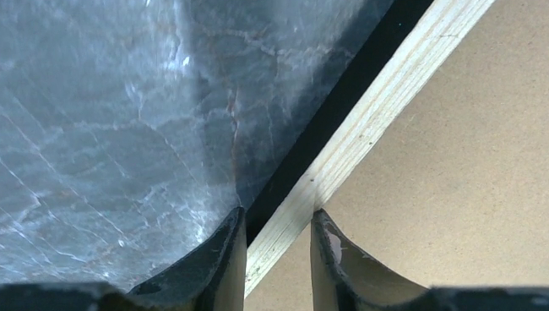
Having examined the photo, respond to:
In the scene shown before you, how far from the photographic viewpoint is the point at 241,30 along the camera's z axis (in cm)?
11.4

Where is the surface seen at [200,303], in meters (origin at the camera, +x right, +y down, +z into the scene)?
(-0.013, 0.026, 0.063)

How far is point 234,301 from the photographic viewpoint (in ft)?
0.327

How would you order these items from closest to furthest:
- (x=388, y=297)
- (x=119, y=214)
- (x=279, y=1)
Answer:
(x=388, y=297) → (x=279, y=1) → (x=119, y=214)

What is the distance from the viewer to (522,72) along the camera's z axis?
0.127 m

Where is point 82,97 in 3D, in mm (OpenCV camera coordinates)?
(-63, -19, 122)

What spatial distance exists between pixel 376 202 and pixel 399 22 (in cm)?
7.9

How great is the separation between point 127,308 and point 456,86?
127 mm

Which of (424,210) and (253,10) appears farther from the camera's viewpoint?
(424,210)

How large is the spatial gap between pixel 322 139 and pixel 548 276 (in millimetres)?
182

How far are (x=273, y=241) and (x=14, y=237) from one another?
0.111m

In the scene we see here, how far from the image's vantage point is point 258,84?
125mm

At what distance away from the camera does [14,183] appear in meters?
0.139

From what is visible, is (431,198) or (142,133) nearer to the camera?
(142,133)

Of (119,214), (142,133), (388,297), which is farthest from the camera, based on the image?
(119,214)

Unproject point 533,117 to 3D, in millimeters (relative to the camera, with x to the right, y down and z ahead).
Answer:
(101, -15, 139)

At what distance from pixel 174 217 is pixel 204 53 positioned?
0.242 ft

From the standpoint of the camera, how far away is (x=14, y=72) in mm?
116

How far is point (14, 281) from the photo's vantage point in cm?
17.2

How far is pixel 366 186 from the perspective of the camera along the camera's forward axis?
153 millimetres

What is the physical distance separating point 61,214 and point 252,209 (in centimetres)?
7.8

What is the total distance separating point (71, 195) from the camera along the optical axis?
0.145 meters

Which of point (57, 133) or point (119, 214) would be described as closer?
point (57, 133)
